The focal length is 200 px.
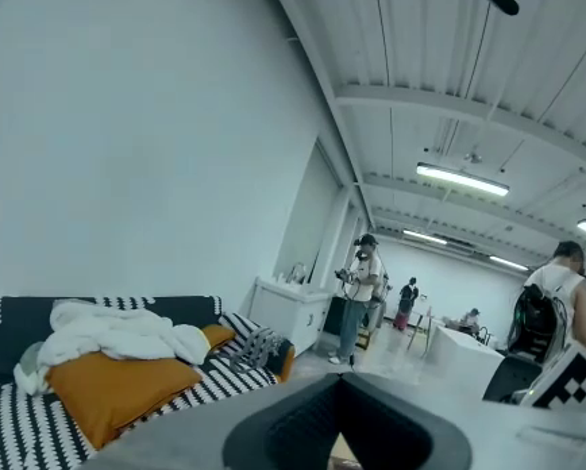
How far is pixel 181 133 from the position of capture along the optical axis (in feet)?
3.14

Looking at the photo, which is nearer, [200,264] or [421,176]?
[200,264]

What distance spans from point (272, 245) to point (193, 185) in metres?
0.89

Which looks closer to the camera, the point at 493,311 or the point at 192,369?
the point at 192,369

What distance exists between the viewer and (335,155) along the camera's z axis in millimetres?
2572

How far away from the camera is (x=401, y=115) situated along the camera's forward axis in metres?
1.80

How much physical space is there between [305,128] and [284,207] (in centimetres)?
76.6

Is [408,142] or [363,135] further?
[363,135]

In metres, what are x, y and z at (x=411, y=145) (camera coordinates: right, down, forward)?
(1.348, -1.126, 2.133)

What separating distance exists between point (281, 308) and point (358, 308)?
858mm

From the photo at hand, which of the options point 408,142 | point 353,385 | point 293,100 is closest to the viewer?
point 353,385

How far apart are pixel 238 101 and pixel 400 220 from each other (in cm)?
362.8

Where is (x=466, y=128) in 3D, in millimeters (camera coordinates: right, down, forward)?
(1599, -1120, 1484)

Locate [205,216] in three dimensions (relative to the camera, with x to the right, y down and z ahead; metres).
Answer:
(-0.507, -0.114, 1.194)

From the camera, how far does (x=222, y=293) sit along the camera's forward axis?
1393mm

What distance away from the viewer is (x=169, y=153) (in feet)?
3.07

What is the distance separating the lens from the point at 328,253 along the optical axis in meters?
3.19

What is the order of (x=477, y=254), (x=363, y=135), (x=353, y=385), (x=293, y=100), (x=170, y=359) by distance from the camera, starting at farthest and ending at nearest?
(x=477, y=254)
(x=363, y=135)
(x=293, y=100)
(x=170, y=359)
(x=353, y=385)

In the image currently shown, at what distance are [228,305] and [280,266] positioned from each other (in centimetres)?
71.6

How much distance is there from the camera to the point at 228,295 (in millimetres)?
1456

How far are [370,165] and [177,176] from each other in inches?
108.09

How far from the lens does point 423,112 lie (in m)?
1.62

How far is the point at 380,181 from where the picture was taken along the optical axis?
312.6 cm
